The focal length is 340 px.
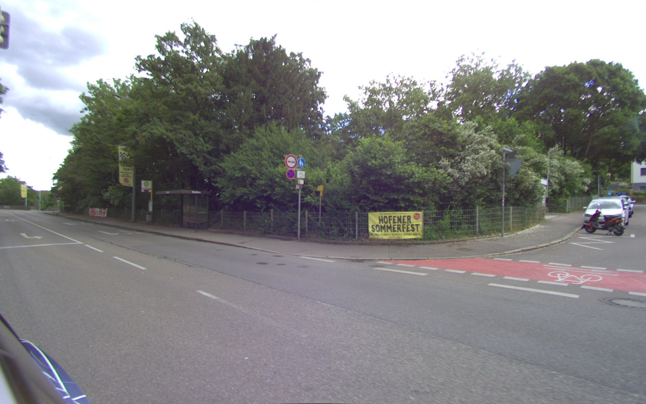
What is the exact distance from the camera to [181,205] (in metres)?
23.7

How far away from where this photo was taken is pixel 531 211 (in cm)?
1706

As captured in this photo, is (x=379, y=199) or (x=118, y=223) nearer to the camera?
(x=379, y=199)

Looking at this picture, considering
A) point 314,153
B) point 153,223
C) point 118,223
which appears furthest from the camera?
point 118,223

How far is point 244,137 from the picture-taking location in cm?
1947

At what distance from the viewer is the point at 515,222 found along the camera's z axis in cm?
1505

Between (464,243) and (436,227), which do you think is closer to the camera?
(464,243)

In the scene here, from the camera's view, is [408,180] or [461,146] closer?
[408,180]

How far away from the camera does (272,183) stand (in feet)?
56.8

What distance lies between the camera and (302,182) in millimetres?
14716

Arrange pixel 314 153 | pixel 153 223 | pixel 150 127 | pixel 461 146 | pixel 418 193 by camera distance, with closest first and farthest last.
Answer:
pixel 418 193, pixel 461 146, pixel 314 153, pixel 150 127, pixel 153 223

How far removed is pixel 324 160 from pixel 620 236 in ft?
44.1

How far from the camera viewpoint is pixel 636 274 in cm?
737

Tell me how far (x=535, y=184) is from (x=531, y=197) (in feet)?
4.54

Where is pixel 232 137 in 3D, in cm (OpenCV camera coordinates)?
(-520, -373, 2050)

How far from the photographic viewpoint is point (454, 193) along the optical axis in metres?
13.6

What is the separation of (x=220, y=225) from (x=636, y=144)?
3702cm

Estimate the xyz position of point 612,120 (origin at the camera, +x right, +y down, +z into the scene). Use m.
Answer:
(28.30, -7.53, 32.25)

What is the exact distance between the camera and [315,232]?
566 inches

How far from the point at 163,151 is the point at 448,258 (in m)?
27.6

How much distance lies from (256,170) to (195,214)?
8.91m

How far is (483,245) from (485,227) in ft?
7.21

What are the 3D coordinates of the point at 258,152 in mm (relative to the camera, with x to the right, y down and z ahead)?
(-3281, -2610, 18682)
